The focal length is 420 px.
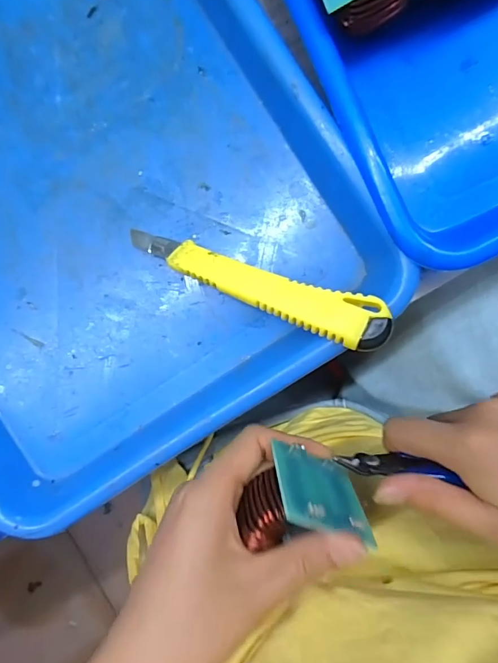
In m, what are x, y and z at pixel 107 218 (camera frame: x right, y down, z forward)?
(-0.076, -0.061, 0.228)

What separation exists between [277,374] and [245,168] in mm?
110

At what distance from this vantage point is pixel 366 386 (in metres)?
0.35

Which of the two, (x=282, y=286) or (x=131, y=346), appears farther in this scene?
(x=131, y=346)

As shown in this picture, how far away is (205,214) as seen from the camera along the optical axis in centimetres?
22.3

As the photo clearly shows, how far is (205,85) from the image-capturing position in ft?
0.72

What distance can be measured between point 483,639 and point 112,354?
0.697 feet

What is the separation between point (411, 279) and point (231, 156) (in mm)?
112

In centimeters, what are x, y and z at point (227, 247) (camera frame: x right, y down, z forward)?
(-1.1, -4.4, 22.2)

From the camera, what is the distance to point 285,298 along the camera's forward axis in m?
0.19

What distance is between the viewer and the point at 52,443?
23.6cm

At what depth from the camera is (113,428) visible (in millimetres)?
232

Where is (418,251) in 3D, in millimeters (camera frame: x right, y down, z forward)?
(75, -36, 183)

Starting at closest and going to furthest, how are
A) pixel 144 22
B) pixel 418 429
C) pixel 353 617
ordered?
1. pixel 353 617
2. pixel 418 429
3. pixel 144 22

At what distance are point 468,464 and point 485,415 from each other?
0.03 meters

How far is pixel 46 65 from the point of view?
227 millimetres

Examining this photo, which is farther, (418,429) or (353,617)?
(418,429)

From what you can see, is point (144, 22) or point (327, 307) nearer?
point (327, 307)

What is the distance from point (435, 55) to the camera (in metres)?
0.20

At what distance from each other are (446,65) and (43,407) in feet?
0.91

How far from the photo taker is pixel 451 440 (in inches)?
7.21

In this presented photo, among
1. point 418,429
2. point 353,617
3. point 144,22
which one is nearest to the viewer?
point 353,617

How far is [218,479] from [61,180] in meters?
0.18
